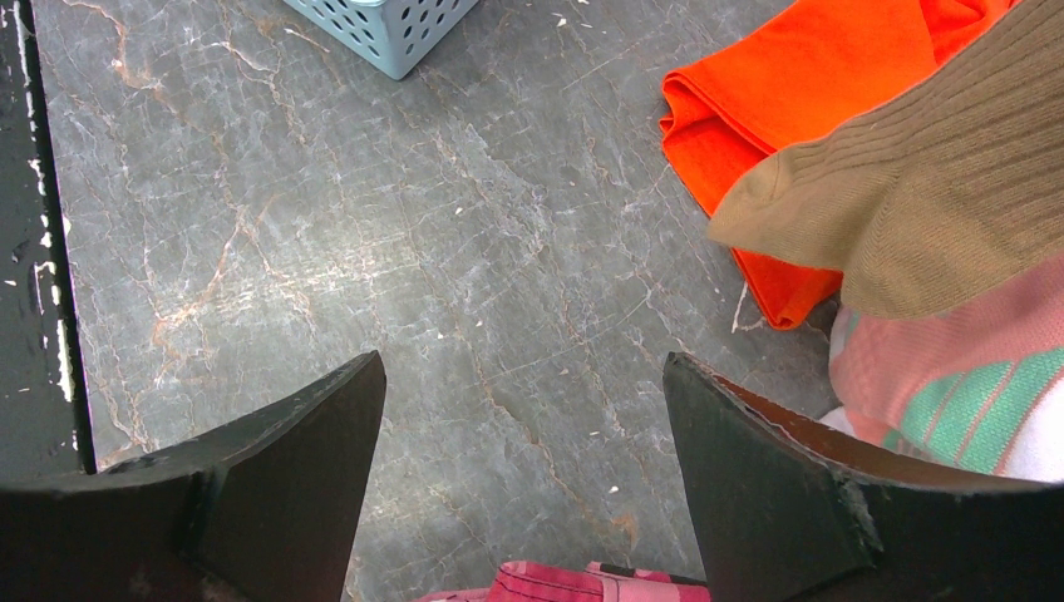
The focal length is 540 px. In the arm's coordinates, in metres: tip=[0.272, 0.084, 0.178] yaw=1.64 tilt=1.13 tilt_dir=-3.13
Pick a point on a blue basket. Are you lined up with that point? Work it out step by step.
Blue basket: at (389, 30)
Going straight down, the gripper lands at: (490, 401)
Error right in the image ~ -0.060 m
Error up in the image ~ 0.193 m
Image right, in the arm's axes = (cos(yaw), sin(yaw)) = (cos(1.64), sin(1.64)) = (-0.069, 0.998)
Image up, in the arm's axes = (-sin(yaw), cos(yaw)) = (-0.998, -0.069)
Move = error right * image right + error up * image up = -0.060 * (-0.069, 0.998) + 0.193 * (-0.998, -0.069) = (-0.188, -0.073) m
New position = tip + move = (0.272, 0.084) + (-0.188, -0.073) = (0.084, 0.011) m
Length of the move = sqrt((-0.188)**2 + (-0.073)**2) = 0.202 m
Lined up (within 0.02 m)? 0.202 >= 0.02, so no
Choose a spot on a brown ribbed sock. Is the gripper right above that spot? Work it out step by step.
Brown ribbed sock: at (914, 203)
Going straight down, the gripper lands at: (490, 401)
Error right in the image ~ 0.120 m
Error up in the image ~ 0.050 m
Image right, in the arm's axes = (cos(yaw), sin(yaw)) = (cos(1.64), sin(1.64)) = (-0.069, 0.998)
Image up, in the arm's axes = (-sin(yaw), cos(yaw)) = (-0.998, -0.069)
Move = error right * image right + error up * image up = 0.120 * (-0.069, 0.998) + 0.050 * (-0.998, -0.069) = (-0.058, 0.116) m
New position = tip + move = (0.272, 0.084) + (-0.058, 0.116) = (0.214, 0.200) m
Length of the move = sqrt((-0.058)**2 + 0.116**2) = 0.130 m
Lined up (within 0.02 m)? 0.130 >= 0.02, so no
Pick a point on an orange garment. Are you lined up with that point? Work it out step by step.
Orange garment: at (840, 53)
Going straight down, the gripper lands at: (490, 401)
Error right in the image ~ 0.221 m
Error up in the image ~ 0.220 m
Image right, in the arm's axes = (cos(yaw), sin(yaw)) = (cos(1.64), sin(1.64)) = (-0.069, 0.998)
Image up, in the arm's axes = (-sin(yaw), cos(yaw)) = (-0.998, -0.069)
Move = error right * image right + error up * image up = 0.221 * (-0.069, 0.998) + 0.220 * (-0.998, -0.069) = (-0.235, 0.205) m
New position = tip + move = (0.272, 0.084) + (-0.235, 0.205) = (0.037, 0.289) m
Length of the move = sqrt((-0.235)**2 + 0.205**2) = 0.312 m
Lined up (within 0.02 m)? 0.312 >= 0.02, so no
